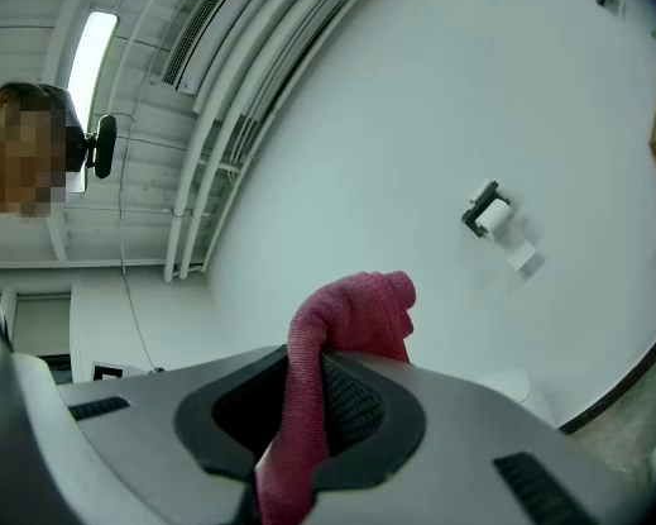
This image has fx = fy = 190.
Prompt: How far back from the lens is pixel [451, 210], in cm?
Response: 67.8

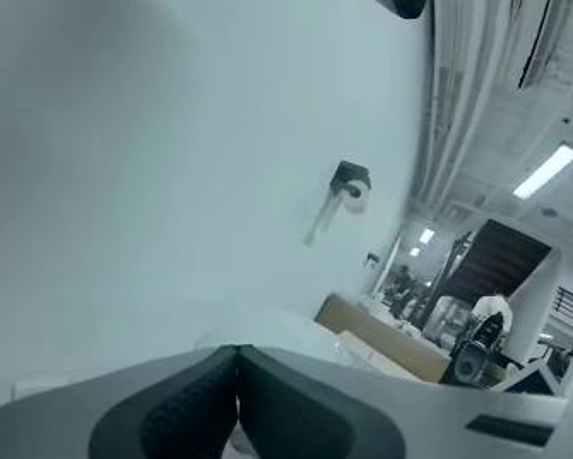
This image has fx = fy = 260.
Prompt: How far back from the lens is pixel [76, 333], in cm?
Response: 28.4

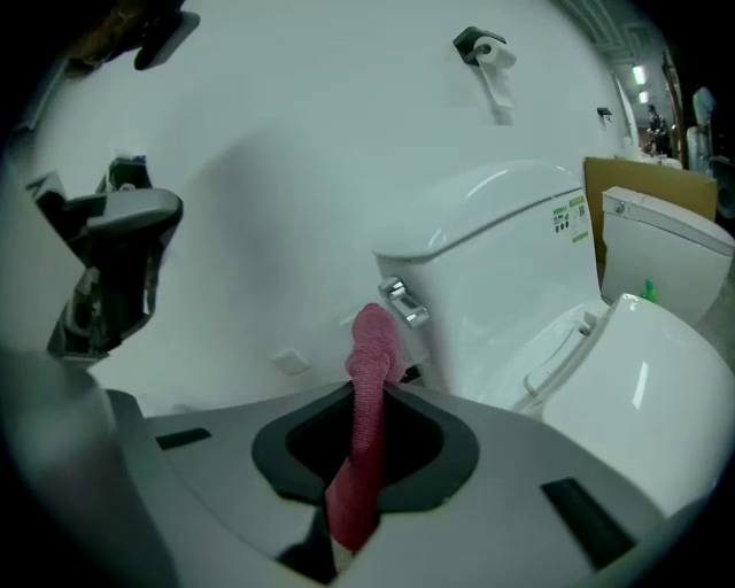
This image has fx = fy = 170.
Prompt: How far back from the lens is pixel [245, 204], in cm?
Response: 32.0

